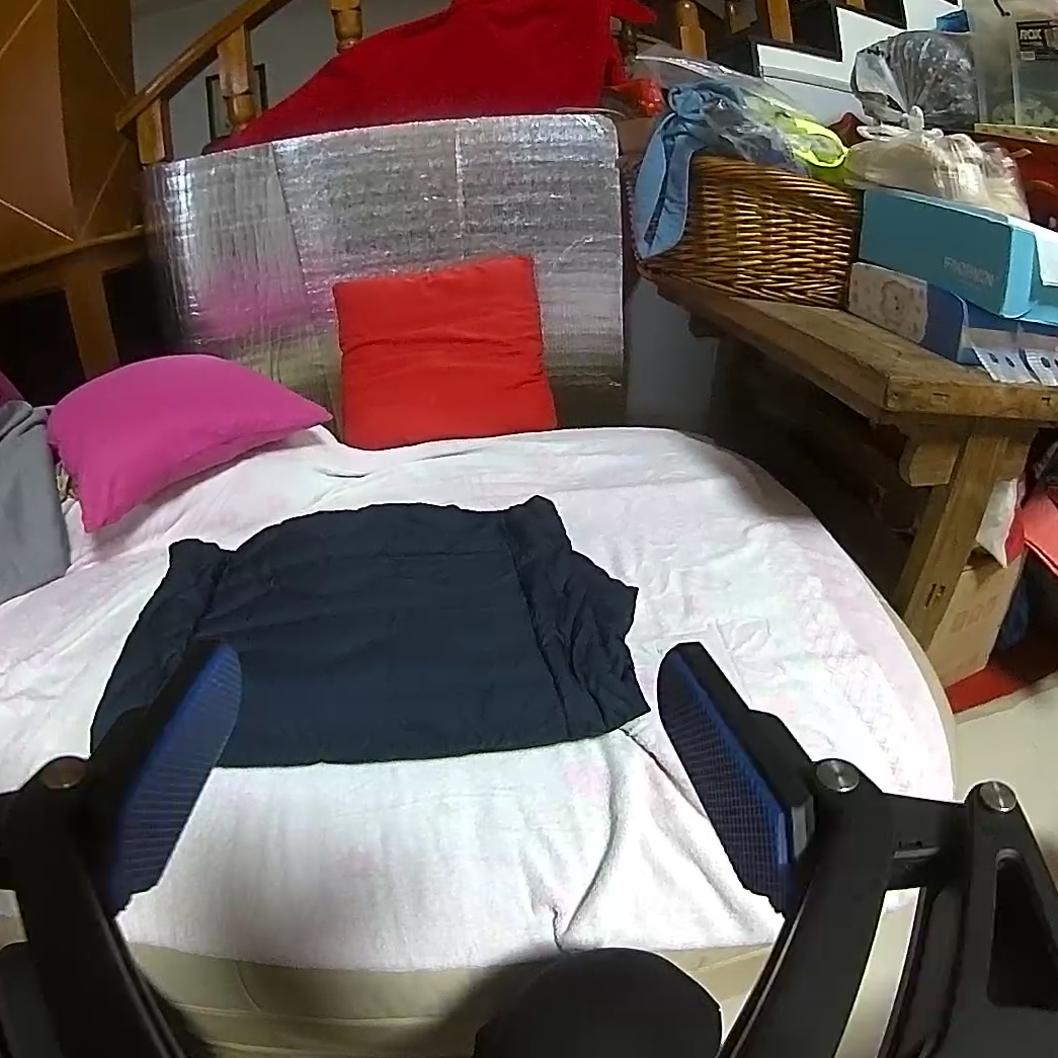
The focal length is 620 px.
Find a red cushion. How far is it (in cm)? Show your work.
Pixel: (445, 349)
Endpoints: (341, 363), (542, 341)
Size in the image = sqrt((542 - 341)^2 + (363 - 341)^2) = 202 px
Physical size: about 40.6 cm
Depth = focal length * physical size / size in the image = 620 * 40.6 / 202 = 124.6 cm
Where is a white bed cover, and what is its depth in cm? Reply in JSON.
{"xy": [474, 861], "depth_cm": 40.1}
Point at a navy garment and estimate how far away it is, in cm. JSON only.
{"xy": [390, 632], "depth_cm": 54.4}
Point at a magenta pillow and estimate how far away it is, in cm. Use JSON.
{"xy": [154, 422], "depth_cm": 85.2}
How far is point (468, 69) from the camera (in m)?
1.09
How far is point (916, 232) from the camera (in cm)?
60.7
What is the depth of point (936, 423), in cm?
56.9
